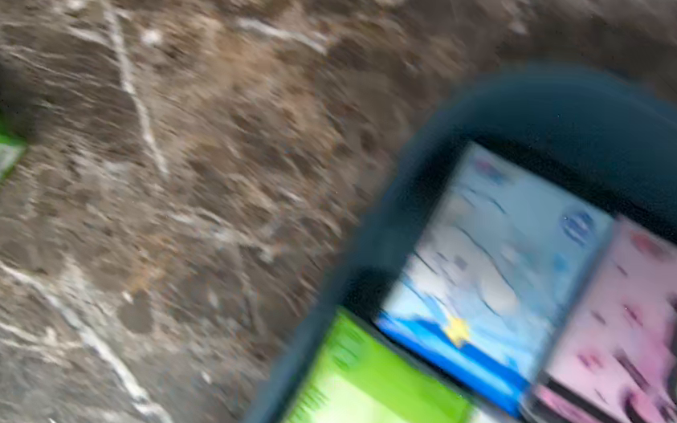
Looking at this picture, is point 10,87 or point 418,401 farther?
point 10,87

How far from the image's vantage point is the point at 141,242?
0.23m

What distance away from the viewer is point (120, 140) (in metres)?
0.23

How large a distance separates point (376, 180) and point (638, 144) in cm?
9.1

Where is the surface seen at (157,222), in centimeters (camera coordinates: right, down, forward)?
(-8.1, 0.4, 23.0)

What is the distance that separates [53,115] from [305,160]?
119 millimetres

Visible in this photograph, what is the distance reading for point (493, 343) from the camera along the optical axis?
20.5cm

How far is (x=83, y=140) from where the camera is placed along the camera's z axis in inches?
9.04

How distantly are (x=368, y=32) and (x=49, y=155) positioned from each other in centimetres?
15.4

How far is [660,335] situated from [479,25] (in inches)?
5.03

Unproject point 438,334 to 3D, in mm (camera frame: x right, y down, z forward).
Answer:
(32, 39, 204)

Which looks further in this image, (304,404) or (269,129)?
(269,129)

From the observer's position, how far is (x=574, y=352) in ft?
0.68

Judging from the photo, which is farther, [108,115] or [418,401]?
[108,115]

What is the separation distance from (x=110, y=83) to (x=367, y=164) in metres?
0.12

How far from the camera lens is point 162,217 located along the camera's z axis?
0.754 ft

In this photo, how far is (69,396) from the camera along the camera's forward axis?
0.22 m

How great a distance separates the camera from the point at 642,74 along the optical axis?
251mm

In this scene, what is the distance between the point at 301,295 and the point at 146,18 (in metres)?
0.14

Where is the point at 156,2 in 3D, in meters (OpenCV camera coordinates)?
(-0.086, -0.092, 0.237)

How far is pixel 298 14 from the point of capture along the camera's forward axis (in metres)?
0.24
